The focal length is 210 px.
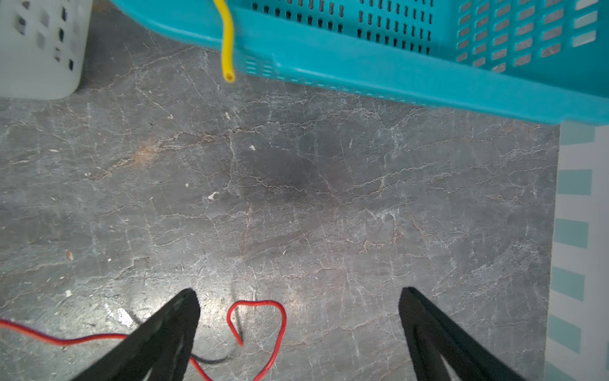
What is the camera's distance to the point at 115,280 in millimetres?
156

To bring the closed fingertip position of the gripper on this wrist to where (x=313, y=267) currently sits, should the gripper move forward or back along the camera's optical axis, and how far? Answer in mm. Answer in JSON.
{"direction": "forward", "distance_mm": 94}

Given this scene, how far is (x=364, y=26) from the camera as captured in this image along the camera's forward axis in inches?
7.54

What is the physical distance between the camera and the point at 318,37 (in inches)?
2.95

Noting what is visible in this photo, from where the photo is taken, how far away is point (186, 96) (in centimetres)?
16.4

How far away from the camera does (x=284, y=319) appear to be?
18.4 centimetres

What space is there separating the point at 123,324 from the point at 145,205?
8.4 centimetres

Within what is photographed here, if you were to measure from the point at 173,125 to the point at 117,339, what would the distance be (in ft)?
0.50

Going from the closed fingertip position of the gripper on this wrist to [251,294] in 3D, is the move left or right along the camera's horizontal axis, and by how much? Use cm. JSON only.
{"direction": "left", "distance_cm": 4.1}

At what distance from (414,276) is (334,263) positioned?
0.283 ft

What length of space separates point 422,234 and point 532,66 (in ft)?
0.48

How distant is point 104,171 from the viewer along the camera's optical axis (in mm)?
153

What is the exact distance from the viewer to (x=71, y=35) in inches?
4.80

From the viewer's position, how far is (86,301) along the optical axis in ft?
0.50

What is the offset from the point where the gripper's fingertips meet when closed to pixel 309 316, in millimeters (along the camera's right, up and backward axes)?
(8, -58, -94)

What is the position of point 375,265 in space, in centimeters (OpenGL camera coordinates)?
(7.2, -7.1, -20.2)

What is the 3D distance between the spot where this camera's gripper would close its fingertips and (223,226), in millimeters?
100

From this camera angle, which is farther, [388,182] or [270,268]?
[388,182]

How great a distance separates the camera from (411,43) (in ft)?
0.67

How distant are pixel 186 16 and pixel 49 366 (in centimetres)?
23.2

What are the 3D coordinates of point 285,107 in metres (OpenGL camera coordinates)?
(-0.012, 0.061, -0.181)

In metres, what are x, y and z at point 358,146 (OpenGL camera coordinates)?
(0.054, 0.033, -0.196)

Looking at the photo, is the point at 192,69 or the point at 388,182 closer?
the point at 192,69

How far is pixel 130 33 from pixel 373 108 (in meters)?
0.20
